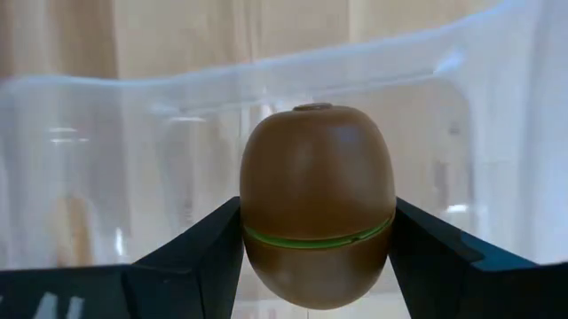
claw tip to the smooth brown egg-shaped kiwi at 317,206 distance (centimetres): 3
